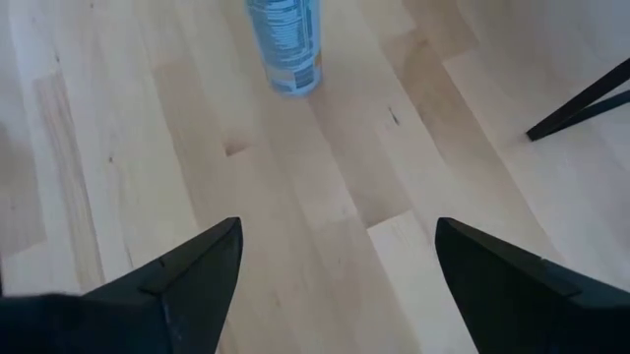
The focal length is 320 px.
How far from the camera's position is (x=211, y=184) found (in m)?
0.305

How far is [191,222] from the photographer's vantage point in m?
0.296

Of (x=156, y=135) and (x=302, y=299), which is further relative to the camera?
(x=156, y=135)

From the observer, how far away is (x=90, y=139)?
0.328 m

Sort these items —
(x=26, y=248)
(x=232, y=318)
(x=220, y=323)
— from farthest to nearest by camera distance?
(x=26, y=248), (x=232, y=318), (x=220, y=323)

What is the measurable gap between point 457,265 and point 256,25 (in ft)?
0.718

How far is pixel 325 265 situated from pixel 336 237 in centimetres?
2.6

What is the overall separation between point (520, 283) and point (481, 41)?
326 mm

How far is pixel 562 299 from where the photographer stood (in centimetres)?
6.1

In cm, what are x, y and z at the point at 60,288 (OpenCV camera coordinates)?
(-23.1, 10.3, 28.9)

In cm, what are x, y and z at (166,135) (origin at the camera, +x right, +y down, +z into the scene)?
(-14.8, -4.1, 32.2)

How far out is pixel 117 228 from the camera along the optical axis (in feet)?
0.985

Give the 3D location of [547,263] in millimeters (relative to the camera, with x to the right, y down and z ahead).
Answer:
(55, 20, 74)

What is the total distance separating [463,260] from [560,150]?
272 millimetres

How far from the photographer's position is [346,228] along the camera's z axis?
0.935ft

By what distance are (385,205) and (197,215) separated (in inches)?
6.82

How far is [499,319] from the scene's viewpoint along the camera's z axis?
7.9 cm

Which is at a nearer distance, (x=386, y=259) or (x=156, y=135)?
(x=386, y=259)

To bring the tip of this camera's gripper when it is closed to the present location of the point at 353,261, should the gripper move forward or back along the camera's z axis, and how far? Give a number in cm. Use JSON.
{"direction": "forward", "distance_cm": 16.8}

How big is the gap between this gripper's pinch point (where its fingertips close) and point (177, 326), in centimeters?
6.1

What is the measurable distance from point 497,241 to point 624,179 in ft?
0.971

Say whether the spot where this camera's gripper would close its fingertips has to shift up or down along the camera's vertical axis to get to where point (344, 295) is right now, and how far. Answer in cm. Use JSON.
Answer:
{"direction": "down", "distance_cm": 8.3}

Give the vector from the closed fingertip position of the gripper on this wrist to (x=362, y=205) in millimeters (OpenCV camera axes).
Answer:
(34, 8, 180)

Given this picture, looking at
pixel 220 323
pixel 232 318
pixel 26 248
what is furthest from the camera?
pixel 26 248

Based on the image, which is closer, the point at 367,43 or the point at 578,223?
the point at 578,223

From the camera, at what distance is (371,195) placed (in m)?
0.292

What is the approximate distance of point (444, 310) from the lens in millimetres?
262
